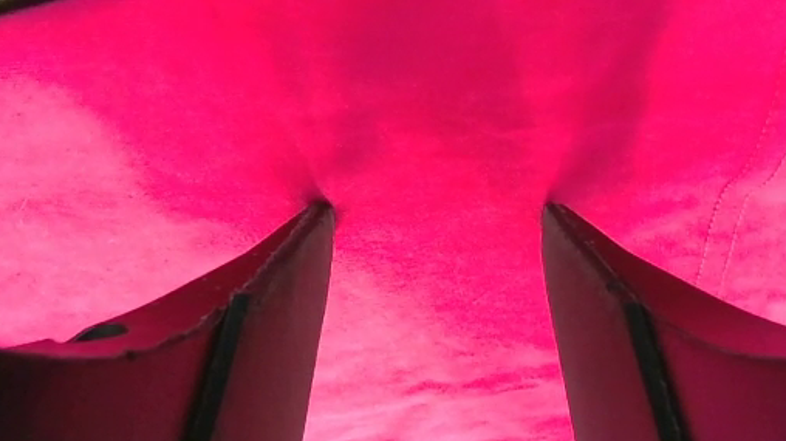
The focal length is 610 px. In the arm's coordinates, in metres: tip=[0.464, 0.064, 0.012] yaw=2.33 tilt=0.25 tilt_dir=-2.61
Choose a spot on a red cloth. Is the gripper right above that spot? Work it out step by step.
Red cloth: pixel (667, 37)
Spot straight below the gripper: (433, 215)
Offset right in the image: about 0.048 m
Offset up in the image: about 0.049 m
Image right, in the arm's axes = (cos(yaw), sin(yaw)) = (cos(2.33), sin(2.33)) = (-0.688, 0.725)
Image up, in the arm's axes = (-sin(yaw), cos(yaw)) = (-0.725, -0.688)
Move = offset right * image right + offset up * image up = 0.048 * (-0.688, 0.725) + 0.049 * (-0.725, -0.688) = (-0.069, 0.001) m
New position = tip + move = (0.464, 0.064) + (-0.069, 0.001) = (0.395, 0.065) m
Distance to move = sqrt((-0.069)^2 + 0.001^2) = 0.069 m
Lined up (within 0.02 m)? 0.069 >= 0.02, so no
